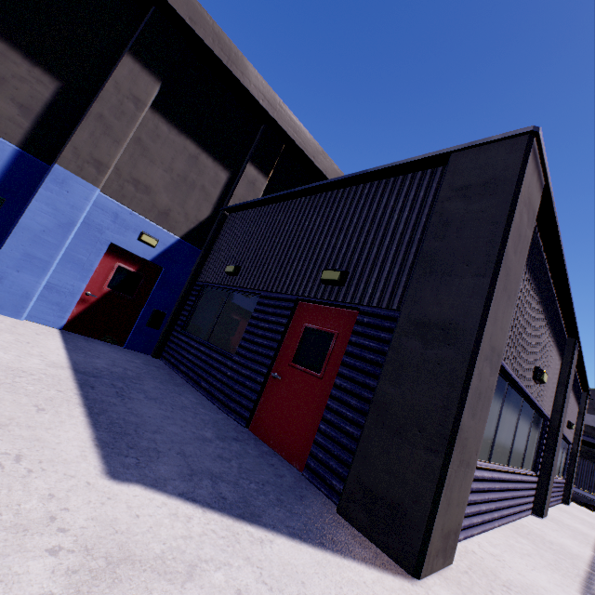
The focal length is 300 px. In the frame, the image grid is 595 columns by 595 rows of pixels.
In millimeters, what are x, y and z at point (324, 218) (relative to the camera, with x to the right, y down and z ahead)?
(565, -1638, 6129)

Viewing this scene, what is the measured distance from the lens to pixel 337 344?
4.70 meters

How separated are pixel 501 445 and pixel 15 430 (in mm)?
7045

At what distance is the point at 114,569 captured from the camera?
1652 mm

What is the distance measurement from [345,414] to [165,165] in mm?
8277

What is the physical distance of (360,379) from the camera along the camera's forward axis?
408cm

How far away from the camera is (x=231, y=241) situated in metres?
8.72

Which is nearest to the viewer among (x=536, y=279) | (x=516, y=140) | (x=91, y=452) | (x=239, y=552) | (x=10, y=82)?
(x=239, y=552)

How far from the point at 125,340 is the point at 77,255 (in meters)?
2.56

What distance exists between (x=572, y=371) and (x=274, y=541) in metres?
10.4

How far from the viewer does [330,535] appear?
2.90 meters

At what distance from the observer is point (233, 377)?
5.99 metres

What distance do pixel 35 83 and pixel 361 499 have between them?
10.4 meters

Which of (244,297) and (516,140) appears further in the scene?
(244,297)

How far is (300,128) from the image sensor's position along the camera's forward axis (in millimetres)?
10680

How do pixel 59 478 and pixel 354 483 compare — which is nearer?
pixel 59 478

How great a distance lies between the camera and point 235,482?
3178mm

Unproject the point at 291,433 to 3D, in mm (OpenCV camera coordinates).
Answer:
(-93, 2107, 4602)

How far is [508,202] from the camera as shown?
349 centimetres

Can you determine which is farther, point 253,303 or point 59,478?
point 253,303

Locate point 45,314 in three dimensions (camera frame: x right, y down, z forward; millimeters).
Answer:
(-6035, 411, 7113)

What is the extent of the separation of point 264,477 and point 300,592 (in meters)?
1.64

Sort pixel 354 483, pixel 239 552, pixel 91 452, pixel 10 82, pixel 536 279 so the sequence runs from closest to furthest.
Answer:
pixel 239 552
pixel 91 452
pixel 354 483
pixel 536 279
pixel 10 82
